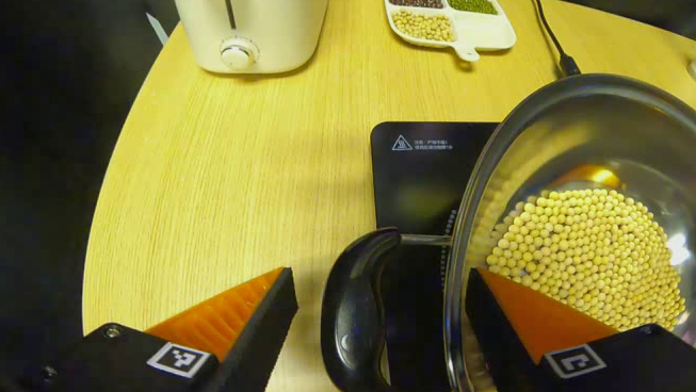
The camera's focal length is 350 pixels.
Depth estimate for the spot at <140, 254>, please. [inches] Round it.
Approximately 9 inches.
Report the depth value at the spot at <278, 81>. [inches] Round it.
Approximately 12 inches.
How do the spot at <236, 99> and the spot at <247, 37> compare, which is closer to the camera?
The spot at <247, 37>.
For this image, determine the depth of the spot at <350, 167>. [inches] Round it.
Approximately 10 inches.
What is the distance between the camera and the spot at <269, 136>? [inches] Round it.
Approximately 11 inches.
